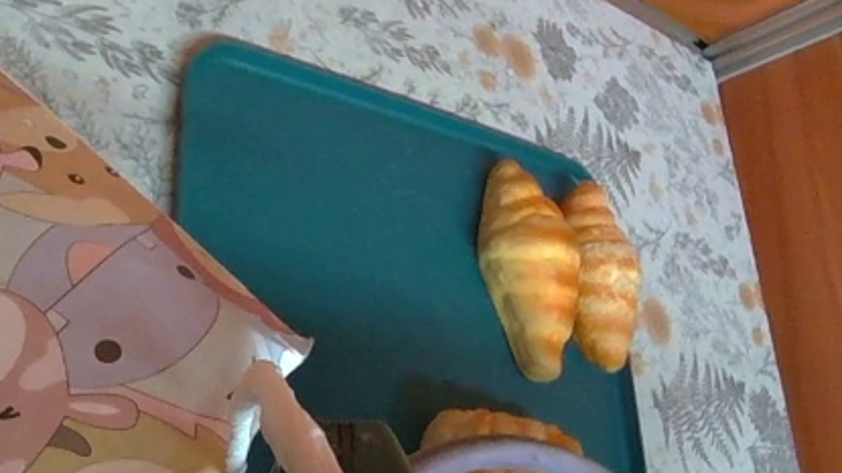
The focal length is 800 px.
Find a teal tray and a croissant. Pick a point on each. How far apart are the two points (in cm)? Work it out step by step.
Teal tray: pixel (333, 189), depth ≈ 48.8 cm
Croissant: pixel (528, 250), depth ≈ 51.6 cm
Offset across the image ≈ 13.3 cm
Depth offset = 51.6 - 48.8 = 2.8 cm
Distance = √(offset across the image² + depth offset²) = √(13.3² + 2.8²) = 13.6 cm
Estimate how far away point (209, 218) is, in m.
0.427
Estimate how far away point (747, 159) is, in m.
0.897
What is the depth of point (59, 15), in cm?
41.6
